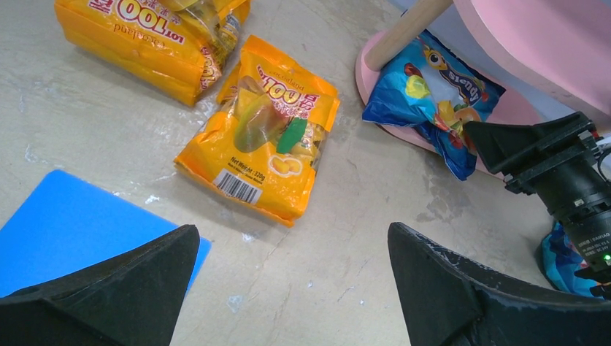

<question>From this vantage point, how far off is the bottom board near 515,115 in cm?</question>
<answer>Around 54.0 cm</answer>
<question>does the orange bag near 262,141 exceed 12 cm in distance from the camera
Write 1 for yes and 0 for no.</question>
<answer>1</answer>
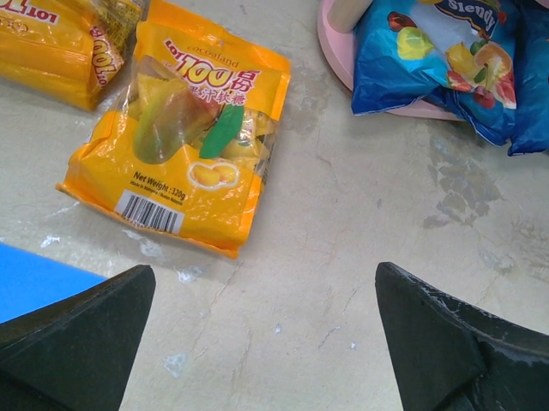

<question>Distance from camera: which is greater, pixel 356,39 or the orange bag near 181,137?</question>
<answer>Pixel 356,39</answer>
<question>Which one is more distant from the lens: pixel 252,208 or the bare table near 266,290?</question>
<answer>The bare table near 266,290</answer>
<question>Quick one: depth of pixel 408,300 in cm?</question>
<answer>Around 10.9 cm</answer>
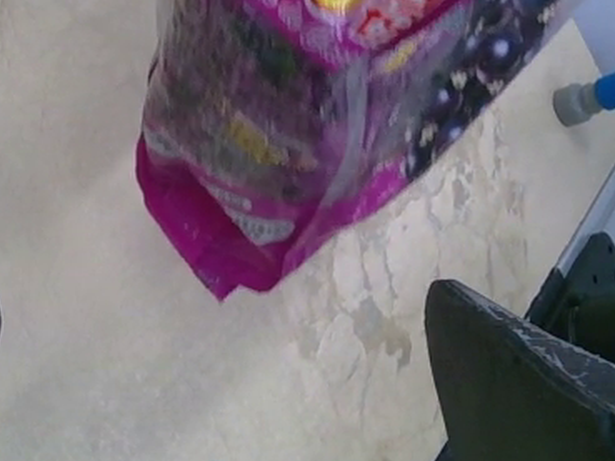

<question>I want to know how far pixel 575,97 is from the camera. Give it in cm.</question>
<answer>Around 58.2 cm</answer>
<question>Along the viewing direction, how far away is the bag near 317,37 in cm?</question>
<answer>Around 11.7 cm</answer>
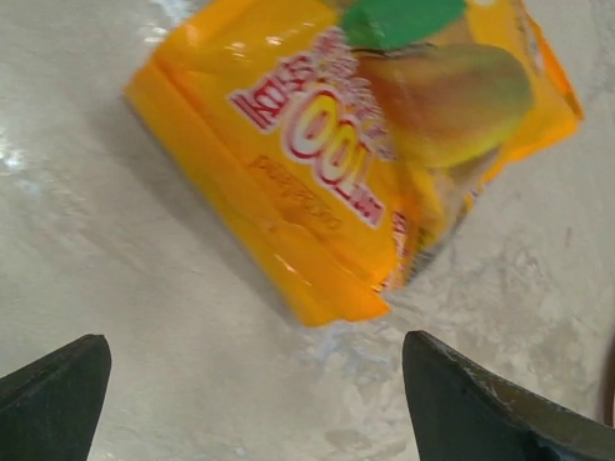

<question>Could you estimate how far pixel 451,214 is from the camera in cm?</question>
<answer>Around 22.4 cm</answer>
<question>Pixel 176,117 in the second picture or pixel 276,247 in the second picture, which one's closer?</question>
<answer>Pixel 176,117 in the second picture</answer>
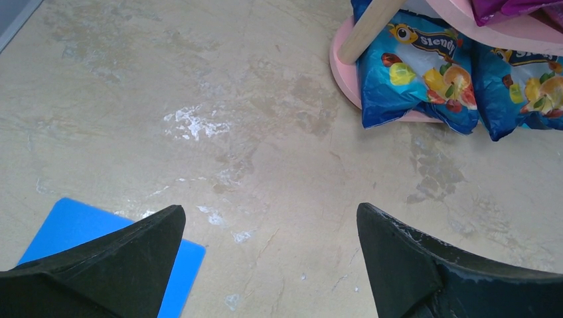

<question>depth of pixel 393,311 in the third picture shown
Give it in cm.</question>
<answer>Around 41.3 cm</answer>
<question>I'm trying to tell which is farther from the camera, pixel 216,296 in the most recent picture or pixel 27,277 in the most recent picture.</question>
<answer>Pixel 216,296 in the most recent picture</answer>
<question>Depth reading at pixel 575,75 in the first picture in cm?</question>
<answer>Around 31.9 cm</answer>
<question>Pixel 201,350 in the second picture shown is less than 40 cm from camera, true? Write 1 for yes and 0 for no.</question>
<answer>1</answer>
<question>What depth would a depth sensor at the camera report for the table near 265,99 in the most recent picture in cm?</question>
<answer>Around 38.5 cm</answer>
